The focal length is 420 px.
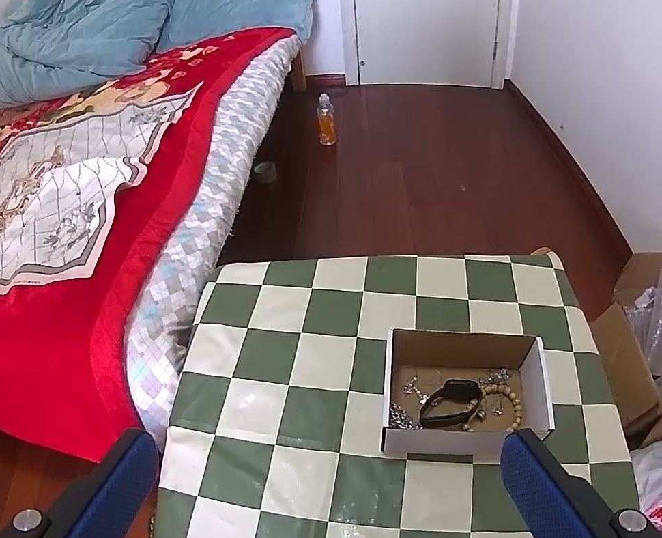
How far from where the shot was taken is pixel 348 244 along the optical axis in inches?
52.51

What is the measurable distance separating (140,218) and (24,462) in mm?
804

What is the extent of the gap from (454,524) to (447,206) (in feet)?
4.002

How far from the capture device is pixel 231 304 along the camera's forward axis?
1.963 feet

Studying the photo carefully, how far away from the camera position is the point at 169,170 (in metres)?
0.810

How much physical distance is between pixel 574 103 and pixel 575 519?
184.3 cm

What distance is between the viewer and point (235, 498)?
0.400 meters

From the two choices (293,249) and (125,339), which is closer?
(125,339)

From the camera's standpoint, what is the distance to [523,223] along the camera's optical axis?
1.363m

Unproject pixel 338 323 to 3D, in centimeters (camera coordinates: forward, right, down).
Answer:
(56.1, 1.0, 7.3)

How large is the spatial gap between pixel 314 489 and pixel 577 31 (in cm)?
180.7

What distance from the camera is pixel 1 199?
2.945 feet

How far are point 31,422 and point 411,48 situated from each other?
2372 millimetres

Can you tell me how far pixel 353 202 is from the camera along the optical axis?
148.4 cm

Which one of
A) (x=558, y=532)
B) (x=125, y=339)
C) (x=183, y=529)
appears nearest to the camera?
(x=558, y=532)

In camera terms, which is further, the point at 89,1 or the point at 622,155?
the point at 89,1

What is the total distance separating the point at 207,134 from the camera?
0.925m

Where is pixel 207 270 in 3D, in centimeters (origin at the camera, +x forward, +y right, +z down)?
(69.7, -21.2, 0.0)

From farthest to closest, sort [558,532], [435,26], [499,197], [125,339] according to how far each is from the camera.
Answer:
[435,26], [499,197], [125,339], [558,532]

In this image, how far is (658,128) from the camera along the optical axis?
91.0 centimetres

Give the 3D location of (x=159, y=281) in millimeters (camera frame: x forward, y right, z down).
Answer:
(612, -266, 16)

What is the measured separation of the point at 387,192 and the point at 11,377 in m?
1.313

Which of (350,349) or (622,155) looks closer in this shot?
(350,349)
